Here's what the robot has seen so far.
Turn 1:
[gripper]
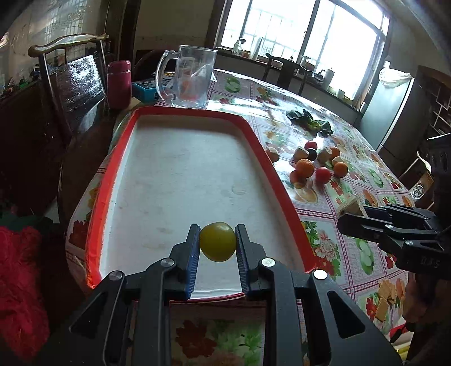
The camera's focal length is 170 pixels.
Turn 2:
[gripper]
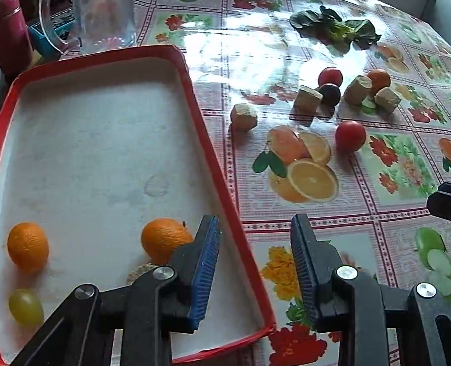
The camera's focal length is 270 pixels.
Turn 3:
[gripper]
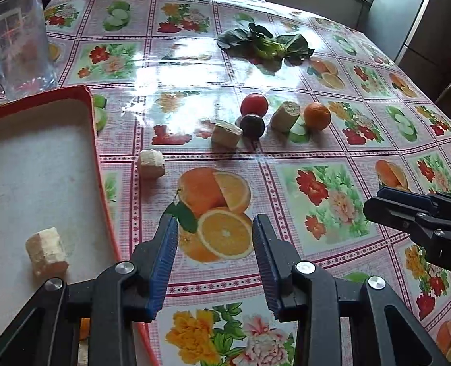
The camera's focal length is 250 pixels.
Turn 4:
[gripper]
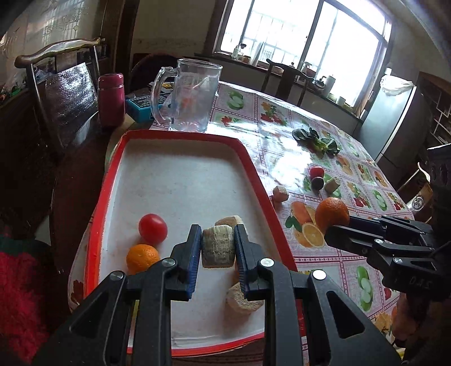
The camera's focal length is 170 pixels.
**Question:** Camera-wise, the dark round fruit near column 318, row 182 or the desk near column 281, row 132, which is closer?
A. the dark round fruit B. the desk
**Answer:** A.

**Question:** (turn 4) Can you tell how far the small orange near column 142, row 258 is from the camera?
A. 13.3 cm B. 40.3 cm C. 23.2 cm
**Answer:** A.

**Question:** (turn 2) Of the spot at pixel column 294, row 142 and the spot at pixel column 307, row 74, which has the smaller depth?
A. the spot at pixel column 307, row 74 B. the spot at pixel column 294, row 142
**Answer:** B.

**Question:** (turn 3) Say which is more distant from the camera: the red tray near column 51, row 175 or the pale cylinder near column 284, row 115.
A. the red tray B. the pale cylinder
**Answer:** B.

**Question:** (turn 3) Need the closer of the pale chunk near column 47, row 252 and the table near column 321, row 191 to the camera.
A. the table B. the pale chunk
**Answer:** B.

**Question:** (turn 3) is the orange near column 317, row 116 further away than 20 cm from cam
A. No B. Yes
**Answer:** B.

